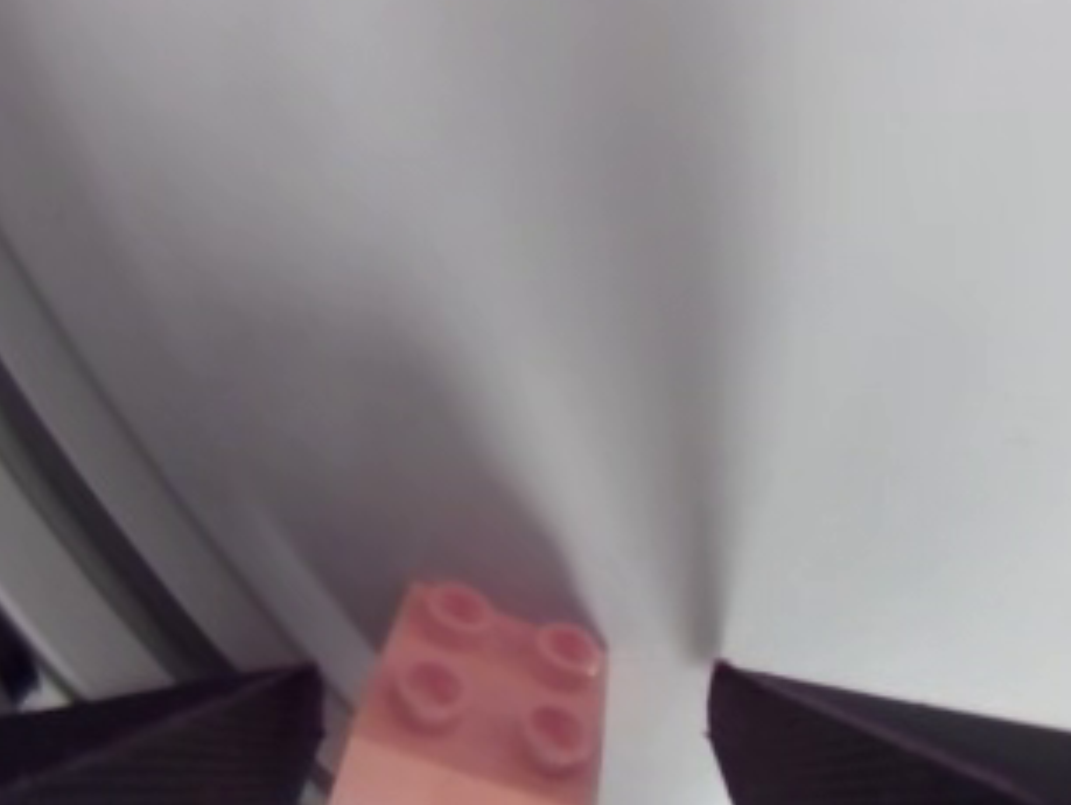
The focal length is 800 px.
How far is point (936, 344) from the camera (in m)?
0.087
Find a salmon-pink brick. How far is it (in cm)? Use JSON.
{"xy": [463, 729], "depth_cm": 9.3}
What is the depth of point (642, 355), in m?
0.094
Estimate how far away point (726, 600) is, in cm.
10.9
